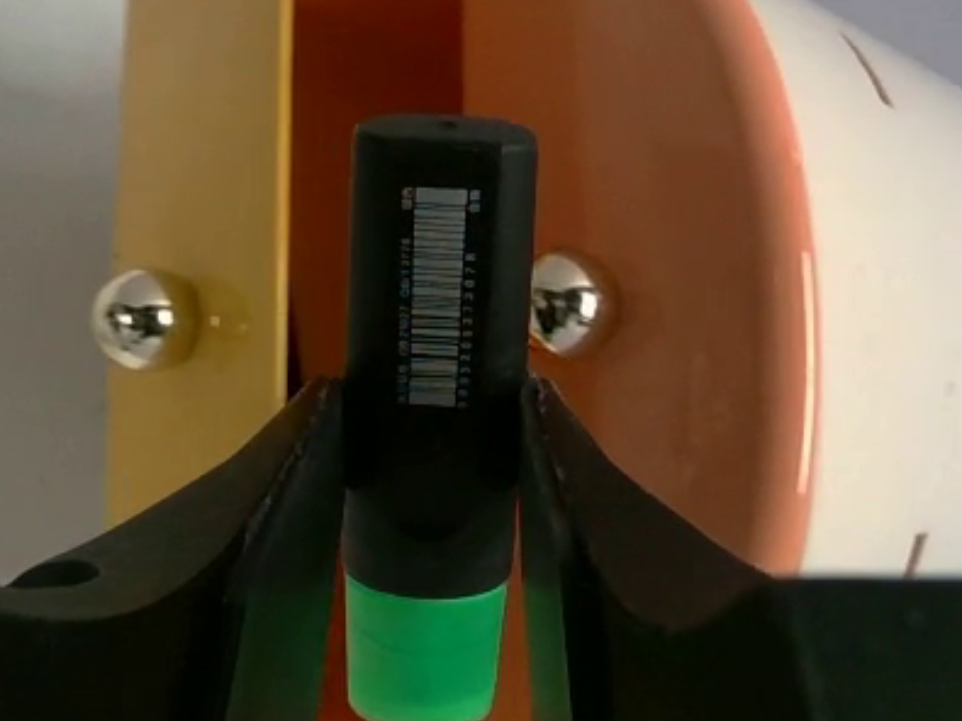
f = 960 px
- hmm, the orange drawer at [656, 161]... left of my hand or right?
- right
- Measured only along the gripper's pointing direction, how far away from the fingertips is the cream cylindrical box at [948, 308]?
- 4.7 centimeters
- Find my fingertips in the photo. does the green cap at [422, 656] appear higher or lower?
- lower
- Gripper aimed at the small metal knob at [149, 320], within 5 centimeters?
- no
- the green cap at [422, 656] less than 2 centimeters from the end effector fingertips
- no
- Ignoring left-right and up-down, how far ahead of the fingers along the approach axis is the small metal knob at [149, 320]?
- 3.9 centimeters
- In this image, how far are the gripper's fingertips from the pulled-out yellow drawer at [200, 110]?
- 10.2 centimeters
